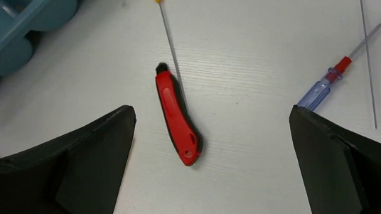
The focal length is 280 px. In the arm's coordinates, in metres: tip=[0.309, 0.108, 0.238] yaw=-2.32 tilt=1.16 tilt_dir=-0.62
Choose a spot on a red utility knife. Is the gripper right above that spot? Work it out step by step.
Red utility knife: at (178, 117)
Spot straight below the gripper: (266, 136)
Error right in the image ≈ -0.117 m
Error up in the image ≈ 0.028 m
Image right, in the arm's axes = (cos(yaw), sin(yaw)) = (cos(-2.32), sin(-2.32)) = (-0.681, -0.732)
Image up, in the arm's axes = (-sin(yaw), cos(yaw)) = (0.732, -0.681)
Move = error right · image right + error up · image up = -0.117 · (-0.681, -0.732) + 0.028 · (0.732, -0.681) = (0.100, 0.067) m
Target = tip + move = (0.309, 0.108) + (0.100, 0.067) = (0.409, 0.175) m
Distance to move = √(0.100² + 0.067²) = 0.120 m
Lined up (within 0.02 m)? 0.120 ≥ 0.02, so no
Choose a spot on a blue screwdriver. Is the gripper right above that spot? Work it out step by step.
Blue screwdriver: at (325, 81)
Spot straight below the gripper: (266, 136)
Error right in the image ≈ 0.078 m
Error up in the image ≈ 0.064 m
Image right, in the arm's axes = (cos(yaw), sin(yaw)) = (cos(-2.32), sin(-2.32)) = (-0.681, -0.732)
Image up, in the arm's axes = (-sin(yaw), cos(yaw)) = (0.732, -0.681)
Move = error right · image right + error up · image up = 0.078 · (-0.681, -0.732) + 0.064 · (0.732, -0.681) = (-0.006, -0.101) m
Target = tip + move = (0.309, 0.108) + (-0.006, -0.101) = (0.303, 0.007) m
Distance to move = √((-0.006)² + (-0.101)²) = 0.101 m
Lined up (within 0.02 m)? 0.101 ≥ 0.02, so no
